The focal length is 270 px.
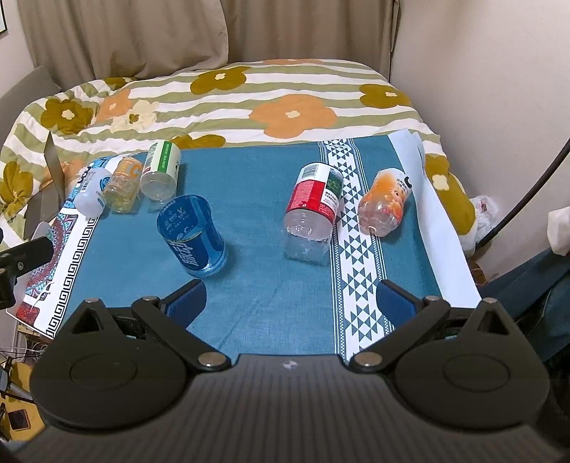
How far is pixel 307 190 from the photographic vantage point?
1.078ft

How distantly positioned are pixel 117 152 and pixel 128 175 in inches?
23.39

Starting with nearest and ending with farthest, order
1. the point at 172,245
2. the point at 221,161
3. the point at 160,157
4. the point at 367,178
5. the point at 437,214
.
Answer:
1. the point at 172,245
2. the point at 437,214
3. the point at 160,157
4. the point at 367,178
5. the point at 221,161

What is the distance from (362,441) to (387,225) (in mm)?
314

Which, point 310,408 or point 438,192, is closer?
point 310,408

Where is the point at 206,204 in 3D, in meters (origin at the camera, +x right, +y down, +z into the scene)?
(-0.092, -0.019, 0.290)

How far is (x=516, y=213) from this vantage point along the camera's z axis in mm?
418

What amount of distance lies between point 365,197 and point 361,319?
0.506ft

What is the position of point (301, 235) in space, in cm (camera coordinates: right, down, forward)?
(1.5, 1.6, 31.9)

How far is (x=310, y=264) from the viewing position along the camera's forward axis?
13.08 inches

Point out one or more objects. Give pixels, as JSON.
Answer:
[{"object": "clear blue plastic cup", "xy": [191, 237]}]

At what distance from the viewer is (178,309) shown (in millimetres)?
100

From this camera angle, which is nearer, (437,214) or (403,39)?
(437,214)

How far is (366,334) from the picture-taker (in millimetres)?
273

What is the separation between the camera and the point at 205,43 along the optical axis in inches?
44.20

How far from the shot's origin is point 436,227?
29.8 cm

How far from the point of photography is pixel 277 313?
0.295 m

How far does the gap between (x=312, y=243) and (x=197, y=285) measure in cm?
21.4
